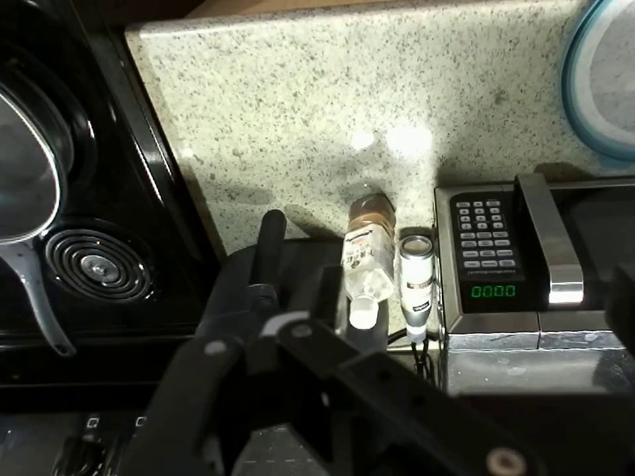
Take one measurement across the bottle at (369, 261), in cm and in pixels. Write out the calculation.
Real span ≈ 6.4 cm
Edge pixels: (342, 261), (393, 261)
Span in the image = 393 - 342 = 51 px
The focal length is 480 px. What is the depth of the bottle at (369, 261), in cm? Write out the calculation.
Distance = focal length * real span / span in the image = 480 * 6.4 / 51 = 60.2 cm
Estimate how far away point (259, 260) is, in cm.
63.1
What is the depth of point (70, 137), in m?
0.583
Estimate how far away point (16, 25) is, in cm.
51.5
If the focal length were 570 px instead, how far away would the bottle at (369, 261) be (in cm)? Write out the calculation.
Distance = focal length * real span / span in the image = 570 * 6.4 / 51 = 71.5 cm
